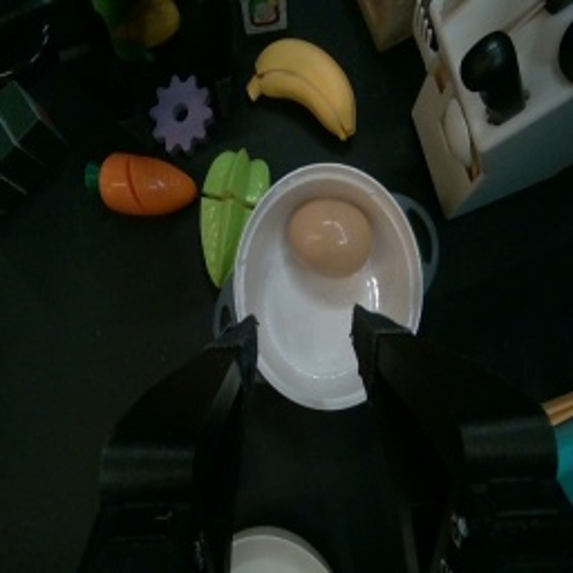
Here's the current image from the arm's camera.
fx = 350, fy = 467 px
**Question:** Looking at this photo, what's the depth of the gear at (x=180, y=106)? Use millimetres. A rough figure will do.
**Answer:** approx. 277 mm

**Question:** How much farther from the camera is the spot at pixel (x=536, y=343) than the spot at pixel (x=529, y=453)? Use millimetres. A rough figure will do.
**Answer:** approx. 173 mm

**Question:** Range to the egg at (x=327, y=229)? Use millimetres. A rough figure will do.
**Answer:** approx. 233 mm

